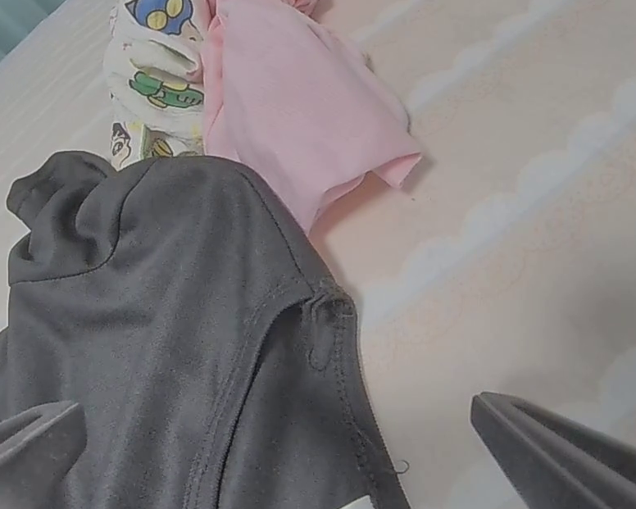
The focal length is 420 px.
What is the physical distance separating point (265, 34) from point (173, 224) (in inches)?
4.15

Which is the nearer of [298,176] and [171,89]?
[298,176]

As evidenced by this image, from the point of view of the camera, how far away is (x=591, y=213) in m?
0.144

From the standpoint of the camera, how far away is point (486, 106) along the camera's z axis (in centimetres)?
18.3

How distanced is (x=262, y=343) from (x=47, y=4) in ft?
5.001

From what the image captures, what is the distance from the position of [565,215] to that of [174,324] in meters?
0.171

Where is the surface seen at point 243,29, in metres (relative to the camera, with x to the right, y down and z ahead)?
(-0.036, -0.112, 0.191)

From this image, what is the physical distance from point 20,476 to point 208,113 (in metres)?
0.192

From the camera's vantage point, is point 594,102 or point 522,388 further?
point 594,102

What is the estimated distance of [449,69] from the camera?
0.203 meters

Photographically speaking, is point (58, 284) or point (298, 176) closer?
point (298, 176)

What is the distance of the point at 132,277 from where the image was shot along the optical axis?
214mm

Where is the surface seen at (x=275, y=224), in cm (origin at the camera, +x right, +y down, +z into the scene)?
(-1.8, -1.3, 17.7)

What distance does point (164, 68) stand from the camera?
20.8 centimetres

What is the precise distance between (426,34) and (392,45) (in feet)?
0.069

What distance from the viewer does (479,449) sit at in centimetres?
12.8

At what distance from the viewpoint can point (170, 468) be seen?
0.159 m

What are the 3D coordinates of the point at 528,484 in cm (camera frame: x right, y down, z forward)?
(4.2, 4.6, 7.7)

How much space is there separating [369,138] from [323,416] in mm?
105

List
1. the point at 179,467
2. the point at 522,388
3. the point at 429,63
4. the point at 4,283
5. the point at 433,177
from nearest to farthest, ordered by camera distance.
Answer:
the point at 522,388 < the point at 179,467 < the point at 433,177 < the point at 429,63 < the point at 4,283

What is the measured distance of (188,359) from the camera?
0.593 ft

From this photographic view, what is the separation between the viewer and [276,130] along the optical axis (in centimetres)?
17.5

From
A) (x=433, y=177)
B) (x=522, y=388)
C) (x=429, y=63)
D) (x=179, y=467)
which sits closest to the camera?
(x=522, y=388)
